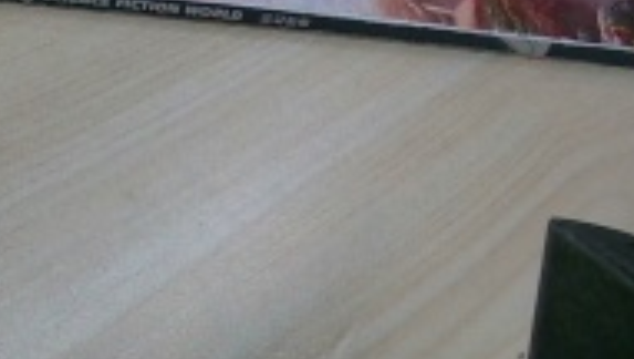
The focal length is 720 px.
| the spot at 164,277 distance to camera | 13.3 cm |
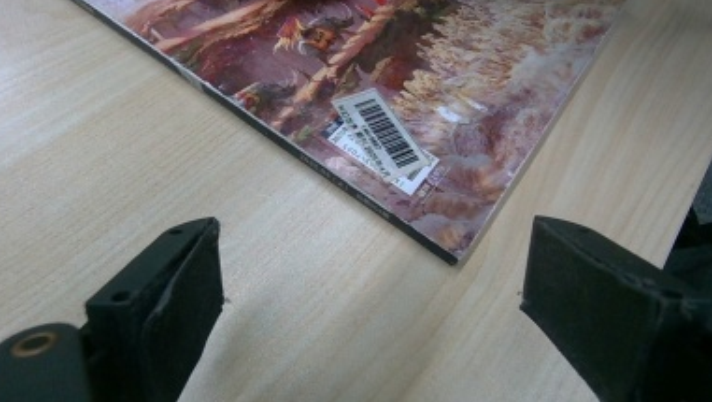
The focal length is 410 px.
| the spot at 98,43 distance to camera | 16.1 cm |
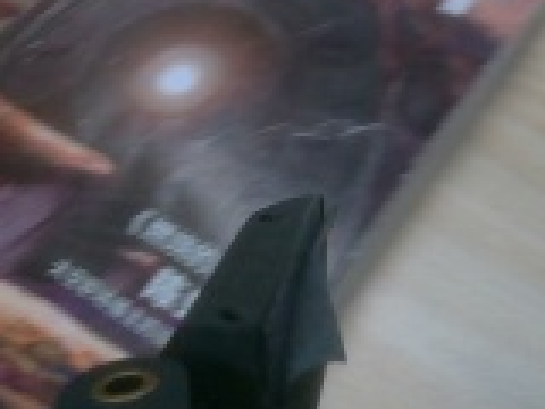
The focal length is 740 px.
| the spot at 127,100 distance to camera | 18.3 cm |
